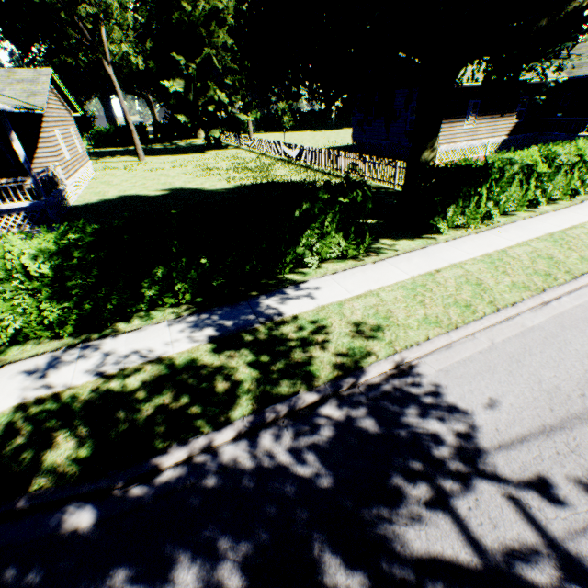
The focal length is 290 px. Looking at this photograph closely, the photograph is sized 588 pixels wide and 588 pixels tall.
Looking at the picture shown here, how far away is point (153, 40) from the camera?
3891 centimetres

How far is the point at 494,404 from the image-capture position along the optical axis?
171 inches

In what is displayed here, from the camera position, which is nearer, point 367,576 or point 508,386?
point 367,576

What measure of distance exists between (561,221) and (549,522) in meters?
10.4

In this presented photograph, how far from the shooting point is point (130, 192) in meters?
18.3

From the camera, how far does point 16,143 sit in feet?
38.5

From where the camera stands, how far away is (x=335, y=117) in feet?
210

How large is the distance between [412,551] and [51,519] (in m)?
4.03

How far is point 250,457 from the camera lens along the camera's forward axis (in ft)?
12.8

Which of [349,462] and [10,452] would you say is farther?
[10,452]

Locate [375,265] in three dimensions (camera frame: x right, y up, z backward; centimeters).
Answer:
(221, 76, -801)

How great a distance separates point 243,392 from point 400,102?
2450cm

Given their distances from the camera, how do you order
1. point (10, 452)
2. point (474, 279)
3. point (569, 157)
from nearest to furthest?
point (10, 452), point (474, 279), point (569, 157)

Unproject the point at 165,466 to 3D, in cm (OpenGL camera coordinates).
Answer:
(-167, -225, -384)

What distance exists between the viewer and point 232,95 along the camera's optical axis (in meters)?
10.0

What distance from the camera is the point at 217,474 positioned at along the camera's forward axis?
148 inches

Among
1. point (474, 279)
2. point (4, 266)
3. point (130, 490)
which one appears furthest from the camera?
point (474, 279)

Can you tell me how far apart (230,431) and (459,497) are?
9.58 feet

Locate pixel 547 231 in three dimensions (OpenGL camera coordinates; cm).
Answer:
(800, 199, -930)

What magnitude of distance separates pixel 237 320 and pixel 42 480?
12.2 ft

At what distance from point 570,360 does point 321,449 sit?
452cm

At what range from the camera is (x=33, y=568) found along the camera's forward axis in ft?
9.97

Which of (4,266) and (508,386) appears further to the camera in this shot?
(4,266)
